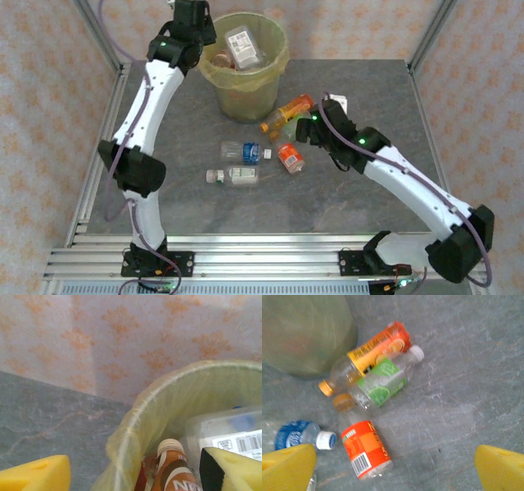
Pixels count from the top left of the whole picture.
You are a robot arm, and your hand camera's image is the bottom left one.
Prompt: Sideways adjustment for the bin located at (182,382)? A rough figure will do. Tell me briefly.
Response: 0.05 metres to the right or so.

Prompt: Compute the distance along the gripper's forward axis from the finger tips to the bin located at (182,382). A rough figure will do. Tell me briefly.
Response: Looks like 0.14 metres.

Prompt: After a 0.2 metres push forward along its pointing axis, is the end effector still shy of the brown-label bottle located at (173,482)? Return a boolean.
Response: false

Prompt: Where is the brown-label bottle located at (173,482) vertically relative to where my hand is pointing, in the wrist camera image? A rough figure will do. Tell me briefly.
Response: Offset is 0.11 metres down.

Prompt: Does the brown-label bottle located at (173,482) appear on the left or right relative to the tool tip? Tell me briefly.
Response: Looks like right.

